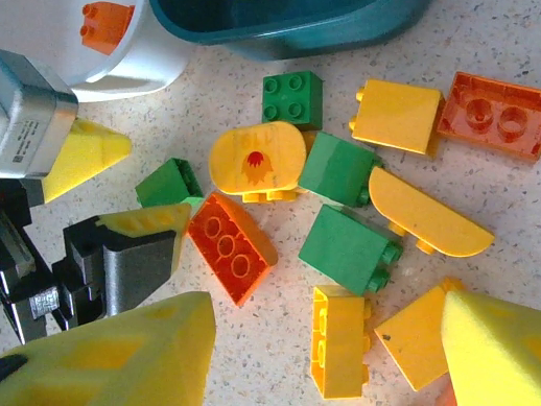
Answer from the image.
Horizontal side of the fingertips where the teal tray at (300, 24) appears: left
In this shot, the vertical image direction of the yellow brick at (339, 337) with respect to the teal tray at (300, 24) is down.
